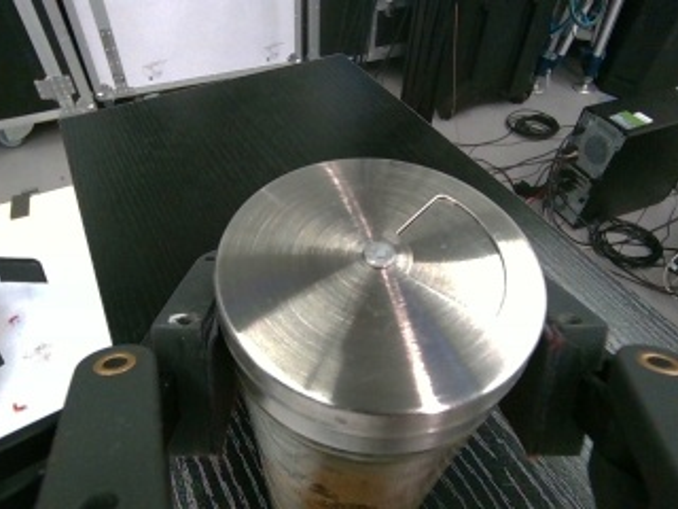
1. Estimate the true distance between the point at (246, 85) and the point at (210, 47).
170.8 cm
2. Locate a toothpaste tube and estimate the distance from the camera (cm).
I can't see the toothpaste tube here.
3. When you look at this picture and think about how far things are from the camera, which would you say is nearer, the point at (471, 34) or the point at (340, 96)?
The point at (340, 96)
